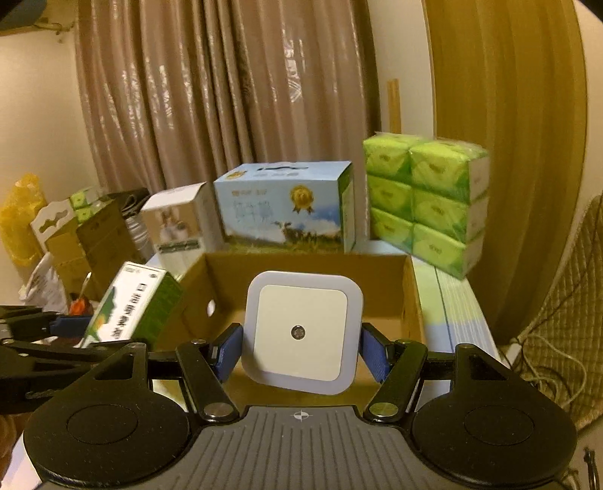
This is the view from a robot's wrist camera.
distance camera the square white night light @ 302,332 12.6 centimetres.
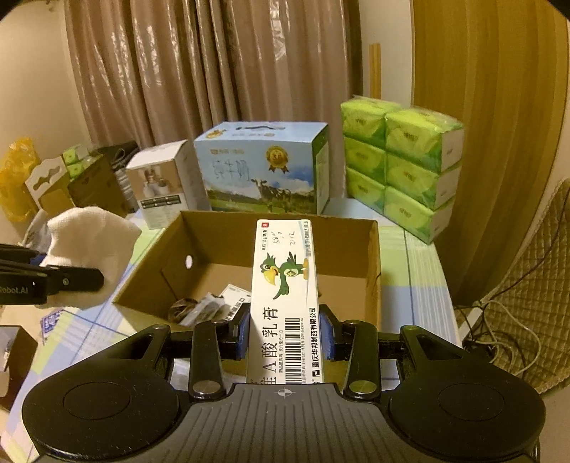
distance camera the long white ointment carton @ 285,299 13.2 centimetres.
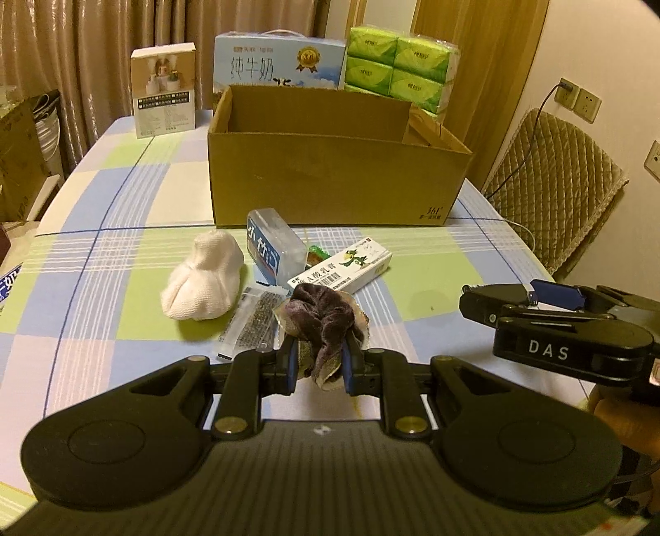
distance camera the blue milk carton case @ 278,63 52.5 centimetres.
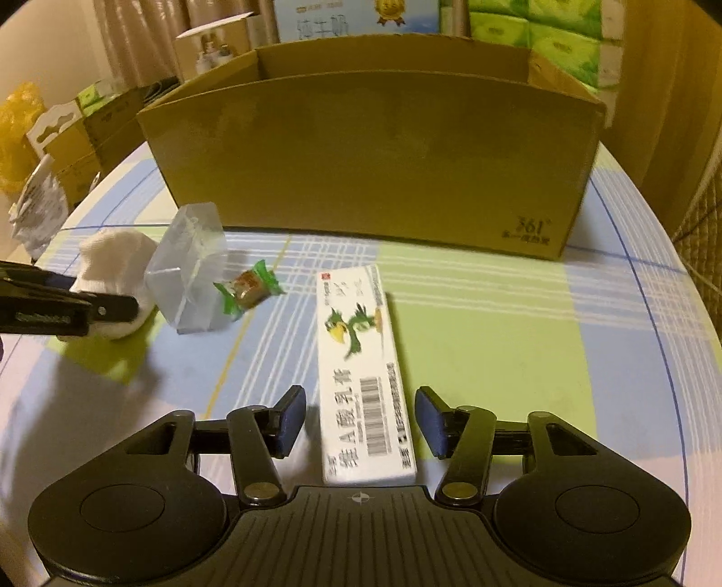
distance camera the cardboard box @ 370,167 20.2 centimetres.
